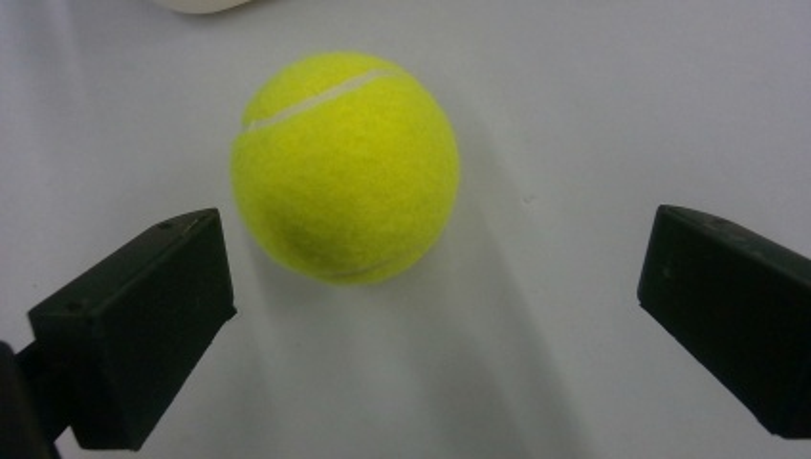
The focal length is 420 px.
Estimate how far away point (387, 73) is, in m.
0.106
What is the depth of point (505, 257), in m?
0.154
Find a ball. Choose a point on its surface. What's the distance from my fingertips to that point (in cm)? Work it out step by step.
Where the fingertips would meet: at (437, 253), depth ≈ 11.2 cm
Ball: at (345, 167), depth ≈ 9.5 cm
Ahead = object depth − fingertip depth = 9.5 − 11.2 = -1.7 cm
Right of the fingertips ≈ -2.2 cm
Down from the fingertips ≈ -2.1 cm
Distance = √(ahead² + right² + down²) = √((-1.7)² + (-2.2)² + (-2.1)²) = 3.5 cm
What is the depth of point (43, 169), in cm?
16.4
